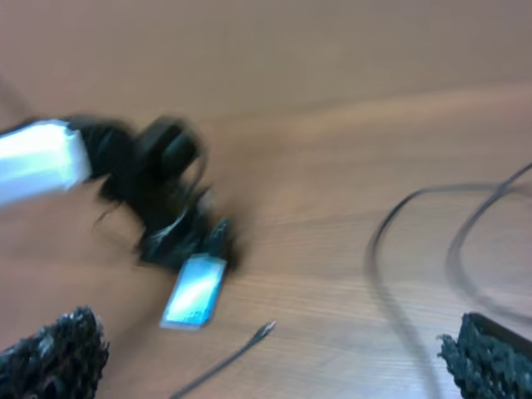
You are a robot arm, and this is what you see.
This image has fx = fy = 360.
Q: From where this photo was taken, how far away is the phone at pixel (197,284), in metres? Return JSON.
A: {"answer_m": 0.544}
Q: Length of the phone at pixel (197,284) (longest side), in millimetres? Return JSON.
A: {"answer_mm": 112}
